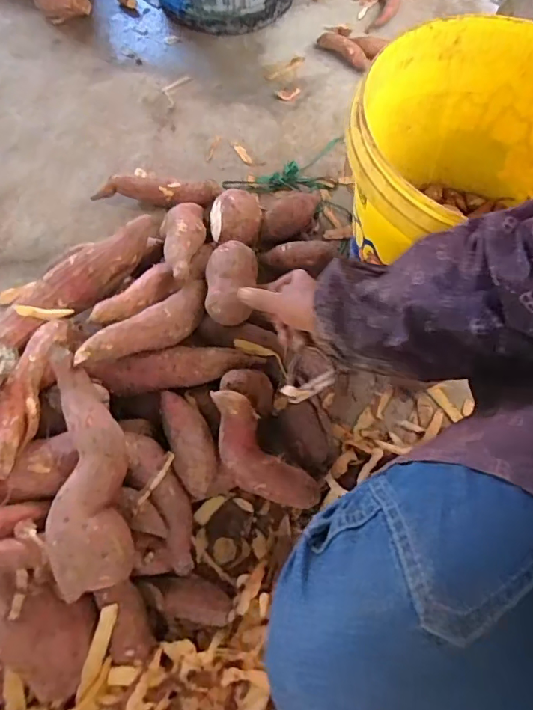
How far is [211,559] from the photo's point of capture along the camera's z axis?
25.58 inches

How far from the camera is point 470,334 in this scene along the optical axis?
34.2cm

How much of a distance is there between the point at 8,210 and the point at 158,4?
1.912 feet

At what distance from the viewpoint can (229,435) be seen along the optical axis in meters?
0.57

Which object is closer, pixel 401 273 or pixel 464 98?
pixel 401 273

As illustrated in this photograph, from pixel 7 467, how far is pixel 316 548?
0.37 metres

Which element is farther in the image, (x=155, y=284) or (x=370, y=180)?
(x=155, y=284)

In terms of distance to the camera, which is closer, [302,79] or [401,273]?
[401,273]

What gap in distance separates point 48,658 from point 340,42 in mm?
1023

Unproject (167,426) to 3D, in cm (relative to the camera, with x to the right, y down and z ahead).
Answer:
(-11.0, 7.1, 61.2)

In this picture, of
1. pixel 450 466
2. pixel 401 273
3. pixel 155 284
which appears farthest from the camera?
pixel 155 284

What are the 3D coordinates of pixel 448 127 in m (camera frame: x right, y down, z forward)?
(0.267, -0.333, 0.622)

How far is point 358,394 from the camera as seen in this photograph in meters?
0.69

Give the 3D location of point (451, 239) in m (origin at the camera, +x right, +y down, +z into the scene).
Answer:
(0.151, -0.095, 0.365)

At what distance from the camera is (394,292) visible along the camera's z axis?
1.316 feet

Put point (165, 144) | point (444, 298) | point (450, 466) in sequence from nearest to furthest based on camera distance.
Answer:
point (450, 466) < point (444, 298) < point (165, 144)

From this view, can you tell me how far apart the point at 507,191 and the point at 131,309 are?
56.7cm

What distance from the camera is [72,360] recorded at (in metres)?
0.54

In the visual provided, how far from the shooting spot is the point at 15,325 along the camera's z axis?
24.60 inches

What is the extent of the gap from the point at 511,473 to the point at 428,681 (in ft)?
0.36

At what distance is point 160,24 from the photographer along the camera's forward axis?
3.072 ft

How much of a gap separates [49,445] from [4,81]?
73.7 centimetres

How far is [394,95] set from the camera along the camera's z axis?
543 millimetres
